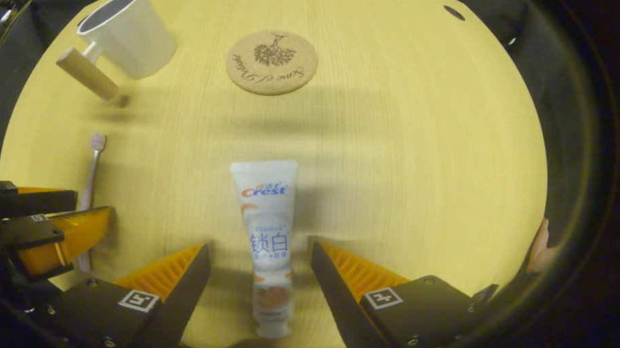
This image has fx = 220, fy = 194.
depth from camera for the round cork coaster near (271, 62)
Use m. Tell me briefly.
About 0.19 metres from the camera.
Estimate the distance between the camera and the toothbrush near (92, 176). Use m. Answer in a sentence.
I'd say 0.14 metres.
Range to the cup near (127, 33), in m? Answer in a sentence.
The depth is 0.10 metres.
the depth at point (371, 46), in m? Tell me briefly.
Around 0.21 metres.
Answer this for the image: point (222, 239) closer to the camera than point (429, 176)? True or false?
True.
